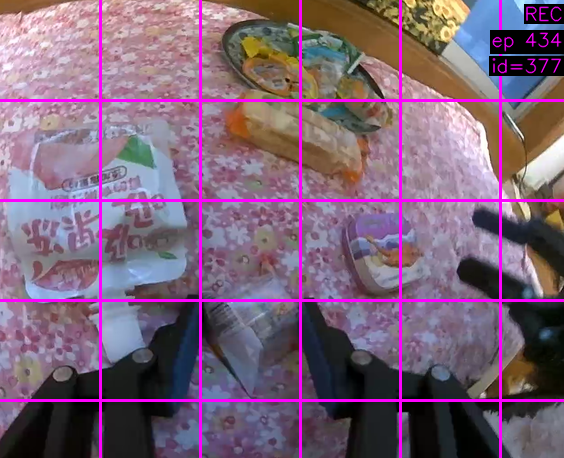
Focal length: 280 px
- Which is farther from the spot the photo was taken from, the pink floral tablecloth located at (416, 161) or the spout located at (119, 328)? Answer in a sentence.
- As for the pink floral tablecloth located at (416, 161) and the spout located at (119, 328), the farther away is the pink floral tablecloth.
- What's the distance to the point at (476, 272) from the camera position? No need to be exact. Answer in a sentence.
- The point at (476, 272) lies at roughly 131mm from the camera.
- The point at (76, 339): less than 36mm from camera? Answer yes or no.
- no
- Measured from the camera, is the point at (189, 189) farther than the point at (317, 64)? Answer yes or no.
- no
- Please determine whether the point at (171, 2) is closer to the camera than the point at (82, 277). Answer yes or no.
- no
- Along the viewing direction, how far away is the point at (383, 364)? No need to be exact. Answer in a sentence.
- The distance between the lens and the point at (383, 364) is 74mm.
